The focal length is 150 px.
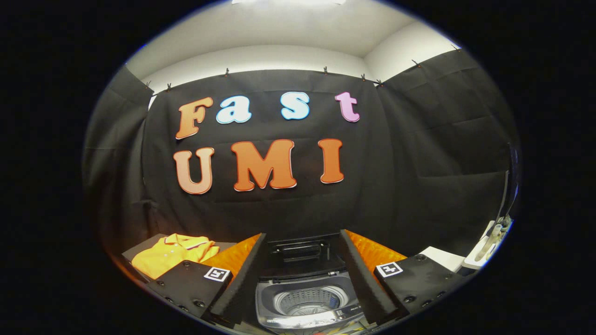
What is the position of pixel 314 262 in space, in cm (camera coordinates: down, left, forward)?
(43.9, -5.0, 50.1)

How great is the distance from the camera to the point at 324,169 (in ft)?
3.08

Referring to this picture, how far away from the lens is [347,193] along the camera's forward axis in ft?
3.17

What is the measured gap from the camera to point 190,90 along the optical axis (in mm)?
757

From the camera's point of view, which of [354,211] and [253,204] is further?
[354,211]

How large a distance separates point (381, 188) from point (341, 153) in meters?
0.45

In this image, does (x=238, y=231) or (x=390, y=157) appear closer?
(x=238, y=231)

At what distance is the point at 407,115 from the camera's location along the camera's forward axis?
2.976 feet

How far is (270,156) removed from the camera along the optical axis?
86.5 cm

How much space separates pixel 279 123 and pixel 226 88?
54.5cm

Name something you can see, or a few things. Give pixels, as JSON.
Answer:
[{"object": "washing machine", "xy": [307, 302]}]

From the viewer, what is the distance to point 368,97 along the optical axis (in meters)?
1.06

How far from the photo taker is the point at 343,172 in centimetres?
96.5

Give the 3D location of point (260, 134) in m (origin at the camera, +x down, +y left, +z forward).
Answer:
(-0.245, 0.254, 0.866)

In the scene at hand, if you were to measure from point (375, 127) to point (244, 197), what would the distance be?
3.666 feet

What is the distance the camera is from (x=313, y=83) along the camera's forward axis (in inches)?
37.85

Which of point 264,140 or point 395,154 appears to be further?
point 395,154

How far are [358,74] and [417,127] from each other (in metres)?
0.94
